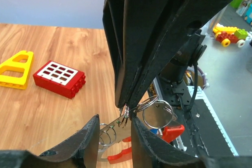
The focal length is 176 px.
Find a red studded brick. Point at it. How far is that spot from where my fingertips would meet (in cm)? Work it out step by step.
Where the fingertips would meet: pixel (115, 119), depth: about 14.9 cm
Red studded brick: pixel (59, 79), depth: about 38.5 cm
Forward = object depth - fingertip depth = 38.5 - 14.9 = 23.6 cm
Right of the fingertips: about -12.5 cm
Down from the fingertips: about -6.1 cm
Distance = sqrt(forward^2 + right^2 + down^2) = sqrt(23.6^2 + (-12.5)^2 + (-6.1)^2) = 27.4 cm
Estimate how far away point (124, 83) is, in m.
0.121
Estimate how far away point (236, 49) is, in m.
0.639
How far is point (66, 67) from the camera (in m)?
0.413
